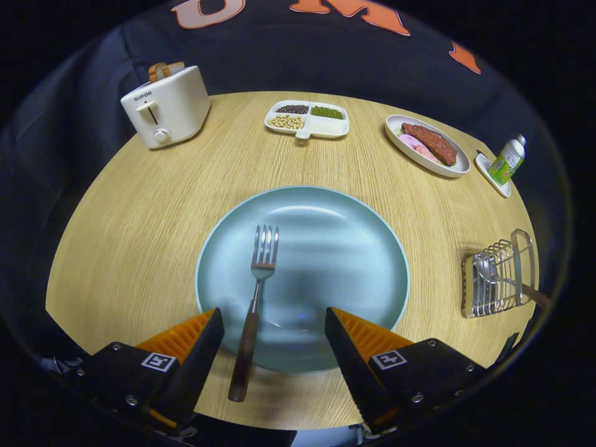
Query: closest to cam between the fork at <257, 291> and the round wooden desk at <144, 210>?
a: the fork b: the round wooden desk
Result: a
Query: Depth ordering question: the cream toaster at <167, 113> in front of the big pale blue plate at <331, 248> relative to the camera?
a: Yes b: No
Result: b
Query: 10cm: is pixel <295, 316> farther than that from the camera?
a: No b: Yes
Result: b
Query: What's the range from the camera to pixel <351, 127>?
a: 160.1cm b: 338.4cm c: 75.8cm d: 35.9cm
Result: d
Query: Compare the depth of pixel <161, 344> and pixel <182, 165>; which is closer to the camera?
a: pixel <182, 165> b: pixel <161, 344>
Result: b
